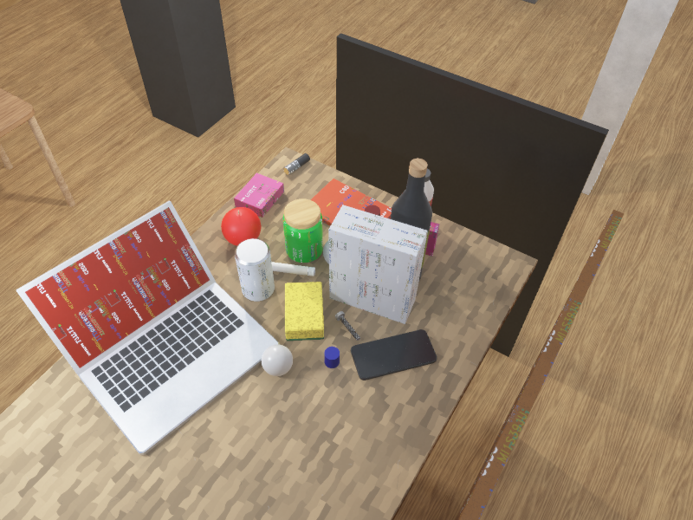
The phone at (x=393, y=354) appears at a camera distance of 113.7 cm.
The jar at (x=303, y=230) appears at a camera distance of 120.1 cm.
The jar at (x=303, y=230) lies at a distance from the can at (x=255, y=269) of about 13.2 cm.
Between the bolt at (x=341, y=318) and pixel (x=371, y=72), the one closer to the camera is the bolt at (x=341, y=318).
